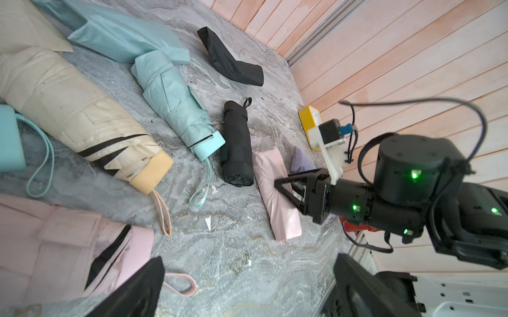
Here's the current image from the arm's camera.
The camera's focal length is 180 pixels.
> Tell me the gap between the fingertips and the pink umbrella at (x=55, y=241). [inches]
roughly 5.6 inches
